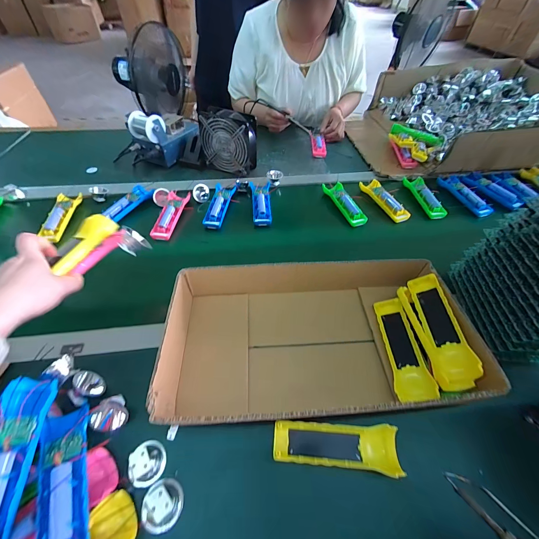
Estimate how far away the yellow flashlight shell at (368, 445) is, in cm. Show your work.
Opposite edges: (273, 435), (397, 453)
True size ≈ 16.1 cm
Size in pixels = √((397 − 273)² + (453 − 435)²) = 125 px
Focal length ≈ 260 px
Depth = focal length × true size / size in pixels = 260 × 16.1 / 125 = 33.5 cm
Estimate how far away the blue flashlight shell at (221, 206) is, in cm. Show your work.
Opposite edges: (234, 184), (217, 230)
True size ≈ 12.3 cm
Size in pixels = √((234 − 217)² + (230 − 184)²) = 49 px
Depth = focal length × true size / size in pixels = 260 × 12.3 / 49 = 65.3 cm
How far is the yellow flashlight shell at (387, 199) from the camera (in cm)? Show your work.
Opposite edges: (360, 182), (401, 222)
True size ≈ 14.9 cm
Size in pixels = √((401 − 360)² + (222 − 182)²) = 57 px
Depth = focal length × true size / size in pixels = 260 × 14.9 / 57 = 68.0 cm
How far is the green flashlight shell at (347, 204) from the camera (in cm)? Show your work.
Opposite edges: (323, 184), (357, 226)
True size ≈ 13.9 cm
Size in pixels = √((357 − 323)² + (226 − 184)²) = 54 px
Depth = focal length × true size / size in pixels = 260 × 13.9 / 54 = 66.9 cm
